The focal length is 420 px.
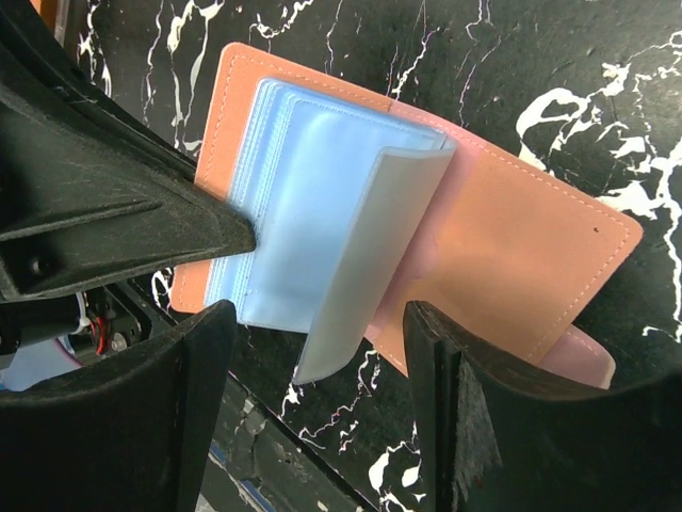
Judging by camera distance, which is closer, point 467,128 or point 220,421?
point 467,128

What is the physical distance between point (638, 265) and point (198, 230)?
148 mm

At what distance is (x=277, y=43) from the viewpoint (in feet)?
0.667

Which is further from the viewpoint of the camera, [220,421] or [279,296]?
[220,421]

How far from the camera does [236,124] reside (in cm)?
13.6

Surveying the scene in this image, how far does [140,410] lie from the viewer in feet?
0.252

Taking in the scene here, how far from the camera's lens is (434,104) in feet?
0.538

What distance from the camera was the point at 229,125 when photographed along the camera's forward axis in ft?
0.448

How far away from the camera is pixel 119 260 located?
0.150 meters

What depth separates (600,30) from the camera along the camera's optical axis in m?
0.129

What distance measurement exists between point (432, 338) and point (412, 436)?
113 millimetres

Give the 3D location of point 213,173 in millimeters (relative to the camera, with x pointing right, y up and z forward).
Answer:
(-44, 30, 145)

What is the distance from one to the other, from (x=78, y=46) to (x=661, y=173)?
0.377 metres

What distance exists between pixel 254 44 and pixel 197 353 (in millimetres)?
170

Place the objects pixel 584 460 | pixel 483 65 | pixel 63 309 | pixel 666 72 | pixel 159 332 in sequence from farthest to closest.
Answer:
pixel 63 309, pixel 159 332, pixel 483 65, pixel 666 72, pixel 584 460

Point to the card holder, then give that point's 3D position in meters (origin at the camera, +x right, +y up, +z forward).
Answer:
(512,256), at (0.060, 0.001, 0.147)

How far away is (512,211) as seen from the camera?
0.473ft

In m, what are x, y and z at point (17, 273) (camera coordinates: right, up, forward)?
(-0.106, -0.004, 0.136)
